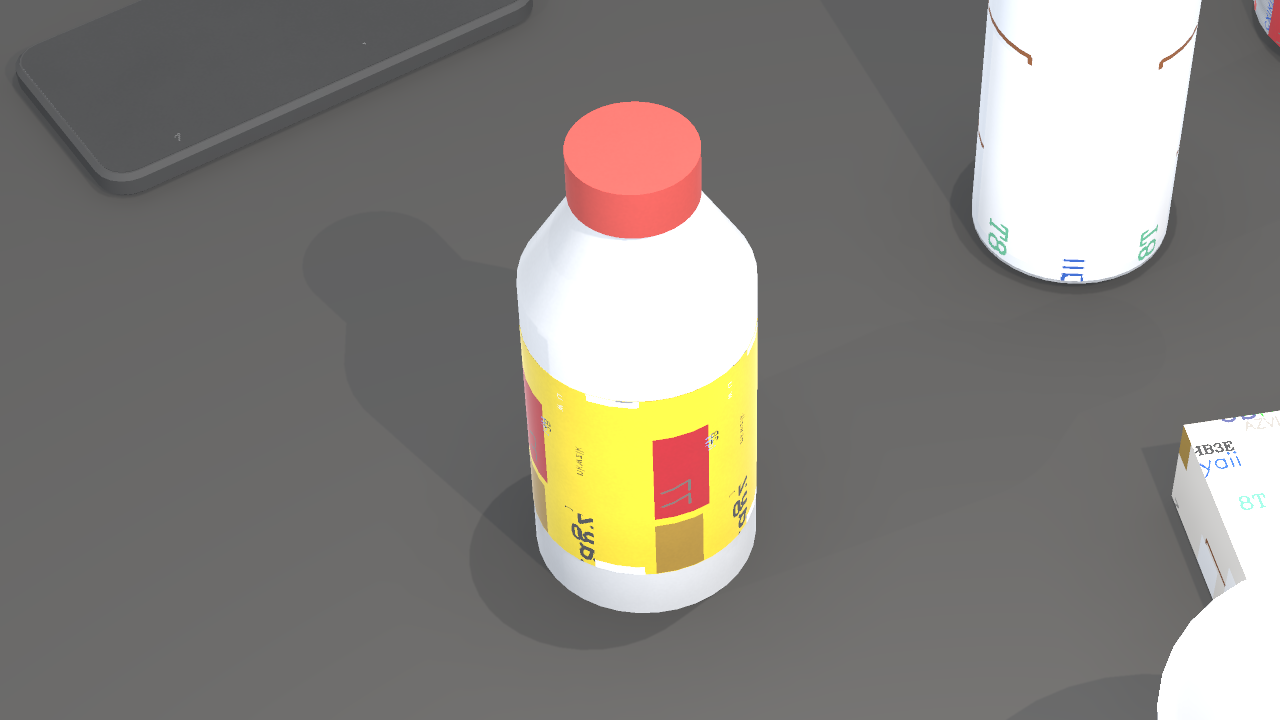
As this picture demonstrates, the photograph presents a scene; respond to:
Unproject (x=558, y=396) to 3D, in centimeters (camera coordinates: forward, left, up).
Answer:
(65.4, 1.9, -0.8)

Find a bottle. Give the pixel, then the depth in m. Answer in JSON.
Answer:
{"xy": [640, 369], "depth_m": 0.637}

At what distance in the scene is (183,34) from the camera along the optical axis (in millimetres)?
841

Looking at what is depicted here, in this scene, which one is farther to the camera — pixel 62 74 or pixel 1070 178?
pixel 62 74

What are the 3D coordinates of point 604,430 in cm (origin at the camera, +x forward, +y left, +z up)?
(65.3, 0.8, -1.6)

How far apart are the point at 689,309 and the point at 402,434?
0.437 feet

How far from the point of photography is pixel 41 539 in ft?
2.37

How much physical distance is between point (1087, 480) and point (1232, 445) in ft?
0.14

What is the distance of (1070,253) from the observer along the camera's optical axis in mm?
760

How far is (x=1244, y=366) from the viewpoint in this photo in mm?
751

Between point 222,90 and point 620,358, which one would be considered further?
point 222,90

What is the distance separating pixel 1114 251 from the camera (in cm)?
76.1

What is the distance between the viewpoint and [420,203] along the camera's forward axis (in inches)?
31.54

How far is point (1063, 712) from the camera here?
2.221 feet

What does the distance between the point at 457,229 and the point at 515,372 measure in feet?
0.19

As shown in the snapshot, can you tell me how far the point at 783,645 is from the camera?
27.26 inches

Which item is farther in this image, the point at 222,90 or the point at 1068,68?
the point at 222,90

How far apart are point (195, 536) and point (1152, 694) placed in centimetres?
23.8
